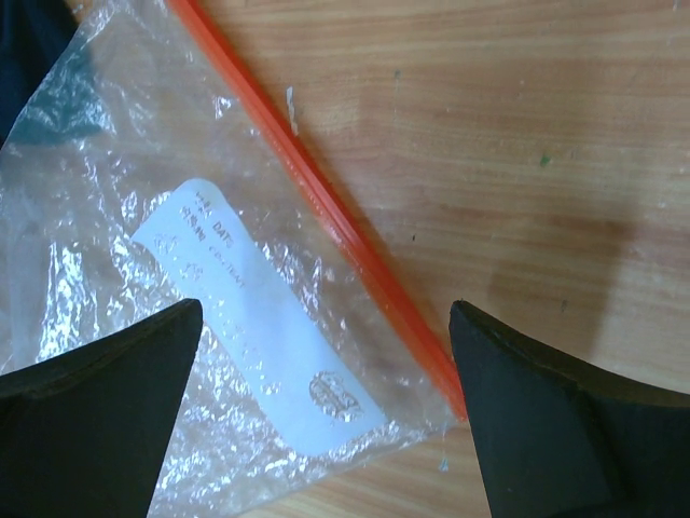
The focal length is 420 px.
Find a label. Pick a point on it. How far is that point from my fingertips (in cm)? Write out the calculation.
Where the fingertips would meet: at (323, 311), depth ≈ 14.9 cm
Label: at (317, 405), depth ≈ 20.5 cm
Ahead = object depth − fingertip depth = 20.5 − 14.9 = 5.6 cm
Right of the fingertips ≈ -0.6 cm
Down from the fingertips ≈ 5.3 cm
Straight-line distance = √(ahead² + right² + down²) = √(5.6² + (-0.6)² + 5.3²) = 7.7 cm
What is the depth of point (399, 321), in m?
0.181
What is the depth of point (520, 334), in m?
0.110
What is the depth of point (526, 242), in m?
0.159
